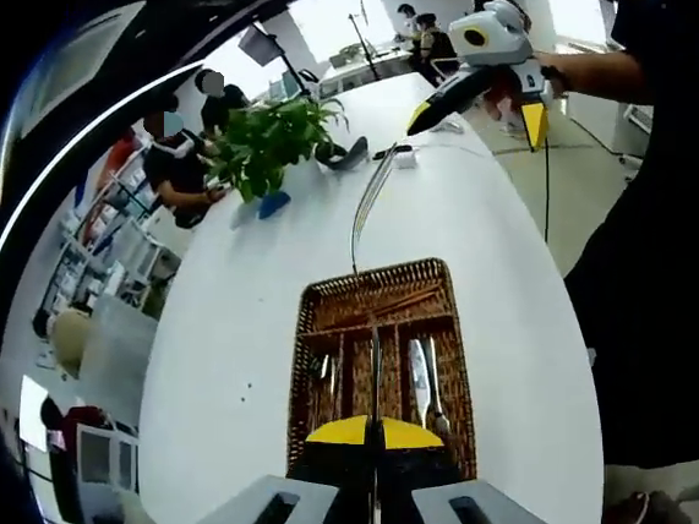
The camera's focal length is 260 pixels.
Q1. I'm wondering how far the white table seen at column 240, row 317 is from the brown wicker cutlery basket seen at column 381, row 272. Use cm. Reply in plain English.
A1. Straight line: 36.2 cm.

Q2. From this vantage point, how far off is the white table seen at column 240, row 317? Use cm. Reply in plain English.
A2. 56.4 cm.

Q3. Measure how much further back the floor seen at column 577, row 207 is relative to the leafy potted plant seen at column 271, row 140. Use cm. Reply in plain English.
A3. 52.9 cm more distance.

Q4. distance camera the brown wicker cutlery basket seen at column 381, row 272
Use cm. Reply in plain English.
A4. Approximately 41.7 cm.

